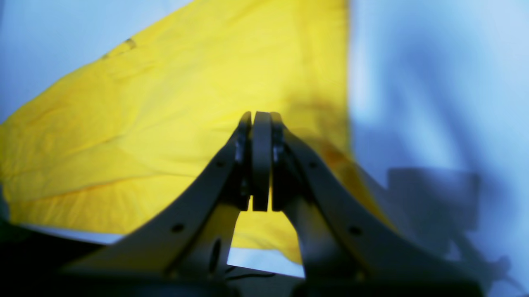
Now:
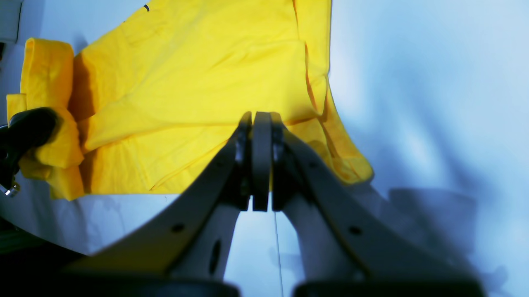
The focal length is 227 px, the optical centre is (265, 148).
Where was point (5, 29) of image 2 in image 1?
out of view
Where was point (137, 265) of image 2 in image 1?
on the gripper
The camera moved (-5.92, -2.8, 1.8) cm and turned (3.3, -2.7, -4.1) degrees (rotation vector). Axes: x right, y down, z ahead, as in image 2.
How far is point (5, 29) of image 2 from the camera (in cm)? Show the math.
Match in image 1: out of view, so can't triangulate
Depth by eye ≈ 46.6 cm
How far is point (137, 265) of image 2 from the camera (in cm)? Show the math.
Match in image 1: it moves with the camera, so can't triangulate
Depth by eye ≈ 4.7 cm
